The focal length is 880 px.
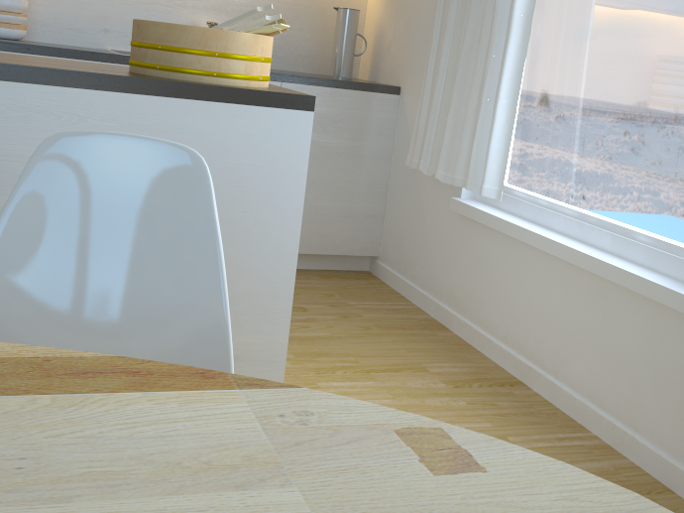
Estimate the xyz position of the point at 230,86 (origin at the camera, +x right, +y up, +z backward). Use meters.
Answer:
(-0.28, 0.42, -2.17)

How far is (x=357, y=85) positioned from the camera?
163 inches

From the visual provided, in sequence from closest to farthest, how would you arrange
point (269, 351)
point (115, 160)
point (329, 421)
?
point (329, 421) < point (115, 160) < point (269, 351)

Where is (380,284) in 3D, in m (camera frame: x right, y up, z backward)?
(0.19, -0.13, -4.27)

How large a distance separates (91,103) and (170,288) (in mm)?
872

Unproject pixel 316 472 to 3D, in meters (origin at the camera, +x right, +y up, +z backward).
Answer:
(-0.02, -0.17, -0.72)

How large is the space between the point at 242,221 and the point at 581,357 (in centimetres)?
126

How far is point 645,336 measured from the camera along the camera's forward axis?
2.55 metres

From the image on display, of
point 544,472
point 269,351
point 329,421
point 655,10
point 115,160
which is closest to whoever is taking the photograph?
point 544,472

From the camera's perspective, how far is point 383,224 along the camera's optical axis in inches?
172

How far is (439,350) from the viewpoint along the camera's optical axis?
11.1 feet

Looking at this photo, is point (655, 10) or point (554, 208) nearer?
point (655, 10)

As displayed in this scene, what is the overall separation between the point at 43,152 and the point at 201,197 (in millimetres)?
251

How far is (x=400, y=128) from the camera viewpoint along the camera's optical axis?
166 inches

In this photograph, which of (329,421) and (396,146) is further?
(396,146)

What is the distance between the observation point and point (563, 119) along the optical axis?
311cm

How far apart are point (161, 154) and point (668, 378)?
171 centimetres

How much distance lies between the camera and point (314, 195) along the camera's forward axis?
4215 millimetres

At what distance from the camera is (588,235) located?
2912mm

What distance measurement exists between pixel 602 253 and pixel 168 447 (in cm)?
228

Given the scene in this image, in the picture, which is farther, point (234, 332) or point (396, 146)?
point (396, 146)

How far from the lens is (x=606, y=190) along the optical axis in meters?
2.88

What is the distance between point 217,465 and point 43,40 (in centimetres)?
390
